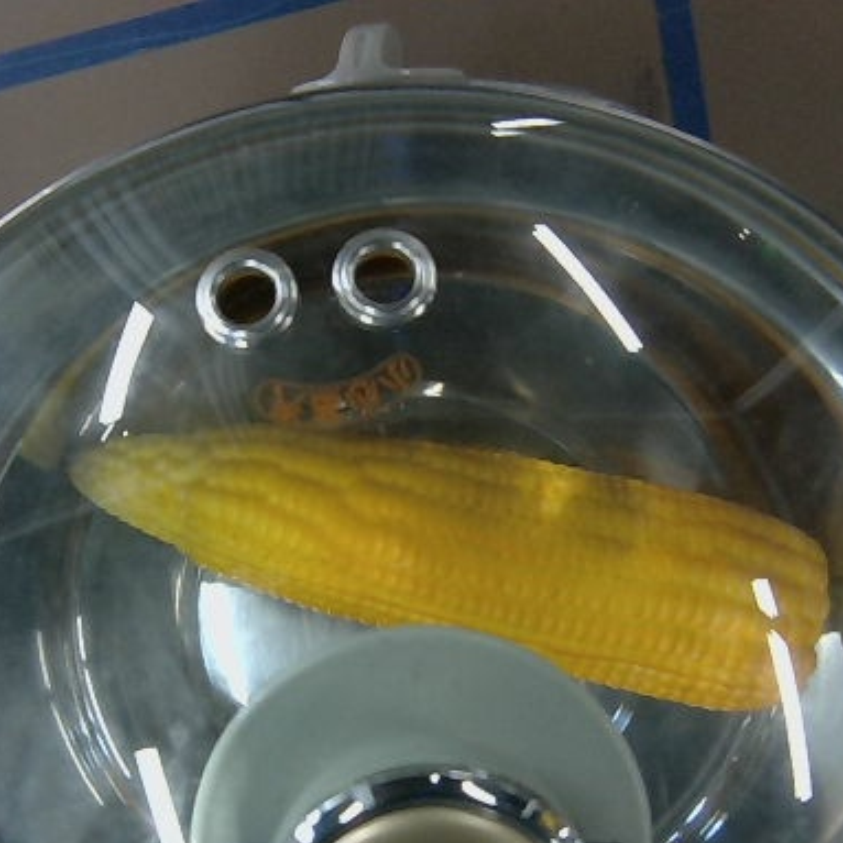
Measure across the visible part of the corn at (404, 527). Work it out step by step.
Real span ≈ 16.7 cm
Opposite edges: (91, 449), (821, 631)
Span in pixels = sqrt((821 - 91)^2 + (631 - 449)^2) = 752 px
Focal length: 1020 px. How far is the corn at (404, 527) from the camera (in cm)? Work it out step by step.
Depth = focal length * real span / span in pixels = 1020 * 16.7 / 752 = 22.7 cm
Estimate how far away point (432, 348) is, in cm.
23.1
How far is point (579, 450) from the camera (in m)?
0.25
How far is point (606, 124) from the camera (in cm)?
17.1
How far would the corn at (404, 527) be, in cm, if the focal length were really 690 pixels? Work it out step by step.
Depth = focal length * real span / span in pixels = 690 * 16.7 / 752 = 15.3 cm
